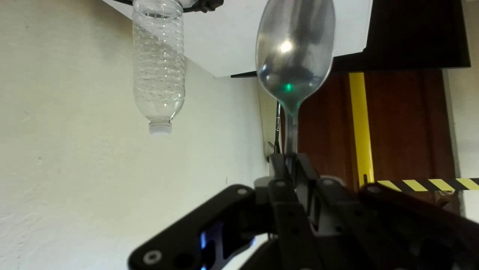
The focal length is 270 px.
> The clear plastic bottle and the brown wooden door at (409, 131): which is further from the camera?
Of the clear plastic bottle and the brown wooden door at (409, 131), the camera is farther from the brown wooden door.
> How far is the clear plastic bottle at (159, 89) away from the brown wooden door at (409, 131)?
A straight line from the clear plastic bottle at (159, 89) to the brown wooden door at (409, 131) would be 55.4 inches long.
